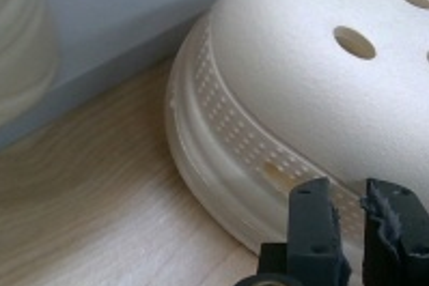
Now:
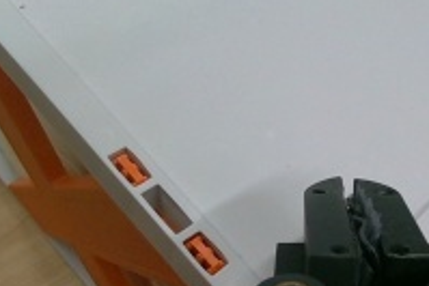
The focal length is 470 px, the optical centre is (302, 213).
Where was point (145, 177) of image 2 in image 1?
moved
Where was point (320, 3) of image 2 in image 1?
out of view
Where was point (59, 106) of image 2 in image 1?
out of view
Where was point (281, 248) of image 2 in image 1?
on the gripper
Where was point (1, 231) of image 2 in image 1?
out of view
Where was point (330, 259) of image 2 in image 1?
on the gripper
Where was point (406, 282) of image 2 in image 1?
on the gripper
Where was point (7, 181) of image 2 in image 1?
out of view
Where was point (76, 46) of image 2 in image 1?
out of view
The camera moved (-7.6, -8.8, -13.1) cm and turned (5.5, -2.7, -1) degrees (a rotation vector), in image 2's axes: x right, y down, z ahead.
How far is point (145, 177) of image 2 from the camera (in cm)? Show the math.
Match in image 1: it moved, so can't triangulate
Depth by eye ~ 10.5 cm
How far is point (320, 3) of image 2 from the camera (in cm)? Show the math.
Match in image 1: out of view, so can't triangulate
Depth by eye ~ 15.4 cm
